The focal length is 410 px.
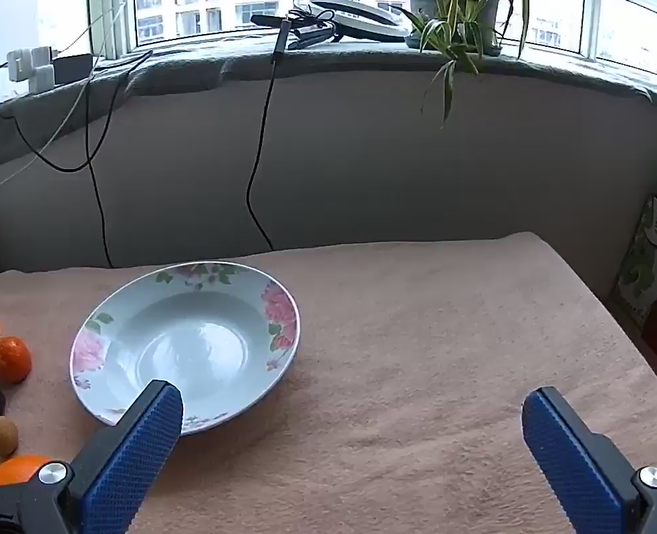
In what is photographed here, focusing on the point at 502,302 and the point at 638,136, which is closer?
the point at 502,302

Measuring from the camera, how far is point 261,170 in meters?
0.51

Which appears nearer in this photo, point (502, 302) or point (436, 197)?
point (502, 302)

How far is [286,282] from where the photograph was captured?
1.256ft

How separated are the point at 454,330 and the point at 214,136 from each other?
36.3 cm

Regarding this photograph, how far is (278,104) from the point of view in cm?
47.3

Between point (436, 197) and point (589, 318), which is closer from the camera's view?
point (589, 318)

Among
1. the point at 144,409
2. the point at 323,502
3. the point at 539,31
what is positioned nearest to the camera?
the point at 144,409

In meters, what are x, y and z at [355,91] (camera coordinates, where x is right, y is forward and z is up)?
(0.032, 0.475, 0.217)

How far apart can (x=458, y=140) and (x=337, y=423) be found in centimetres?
41.7

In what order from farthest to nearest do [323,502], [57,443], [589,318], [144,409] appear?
[589,318] → [57,443] → [323,502] → [144,409]

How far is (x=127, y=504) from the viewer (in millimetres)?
71

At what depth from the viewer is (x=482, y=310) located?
339mm

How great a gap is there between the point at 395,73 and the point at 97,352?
445 mm

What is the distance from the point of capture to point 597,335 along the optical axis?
0.30 meters

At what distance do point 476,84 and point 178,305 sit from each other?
1.465ft

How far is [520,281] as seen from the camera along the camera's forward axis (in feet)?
1.21

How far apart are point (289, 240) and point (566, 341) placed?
0.38 m

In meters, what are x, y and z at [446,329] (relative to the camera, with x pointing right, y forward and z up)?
(0.096, 0.322, -0.050)

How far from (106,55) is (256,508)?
4.187 feet

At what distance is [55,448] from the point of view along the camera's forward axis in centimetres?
22.5

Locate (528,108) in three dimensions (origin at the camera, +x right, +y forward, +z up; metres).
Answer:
(0.279, 0.500, 0.225)

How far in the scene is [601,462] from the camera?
0.07 meters
